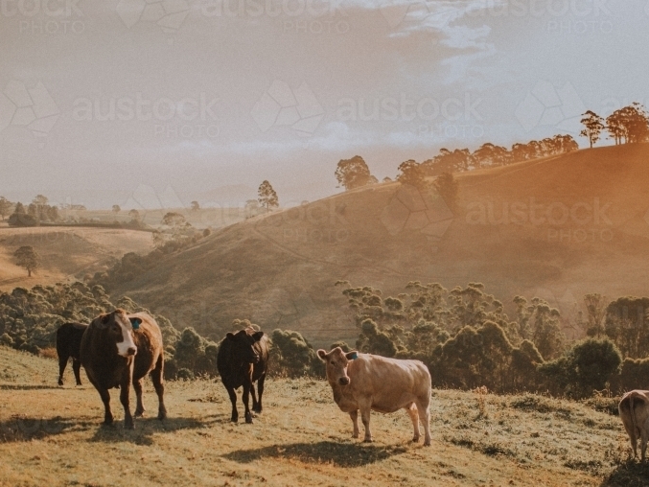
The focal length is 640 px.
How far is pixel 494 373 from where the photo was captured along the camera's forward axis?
176 ft

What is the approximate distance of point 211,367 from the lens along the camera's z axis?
181ft

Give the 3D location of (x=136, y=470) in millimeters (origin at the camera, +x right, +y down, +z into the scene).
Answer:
(-3820, 4633, 13026)

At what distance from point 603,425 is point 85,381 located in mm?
21908

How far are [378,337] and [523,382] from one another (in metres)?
13.7

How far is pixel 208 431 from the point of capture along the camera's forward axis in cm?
1751

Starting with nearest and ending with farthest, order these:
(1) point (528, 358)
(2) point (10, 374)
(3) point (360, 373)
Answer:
(3) point (360, 373) < (2) point (10, 374) < (1) point (528, 358)

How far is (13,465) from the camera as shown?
12174 millimetres

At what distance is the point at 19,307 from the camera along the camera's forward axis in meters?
65.6

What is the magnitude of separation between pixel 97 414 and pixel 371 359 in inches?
315

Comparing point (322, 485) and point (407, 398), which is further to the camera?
point (407, 398)

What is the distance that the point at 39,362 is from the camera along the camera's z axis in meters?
33.9

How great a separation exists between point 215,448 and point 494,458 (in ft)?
29.2

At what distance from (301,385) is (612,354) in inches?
856

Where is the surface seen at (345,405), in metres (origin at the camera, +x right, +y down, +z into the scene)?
(0.65, 4.99, 19.32)

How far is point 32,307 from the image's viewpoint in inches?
2617

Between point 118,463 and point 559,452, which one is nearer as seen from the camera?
point 118,463

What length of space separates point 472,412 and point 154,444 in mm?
15268

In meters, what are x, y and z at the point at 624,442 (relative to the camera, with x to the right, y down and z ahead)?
(10.82, 7.18, 22.24)

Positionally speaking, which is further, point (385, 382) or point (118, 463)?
point (385, 382)

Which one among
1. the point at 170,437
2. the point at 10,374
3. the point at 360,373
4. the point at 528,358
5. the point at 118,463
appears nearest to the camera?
the point at 118,463

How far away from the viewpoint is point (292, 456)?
52.9ft

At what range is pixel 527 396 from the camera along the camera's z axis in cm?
2983
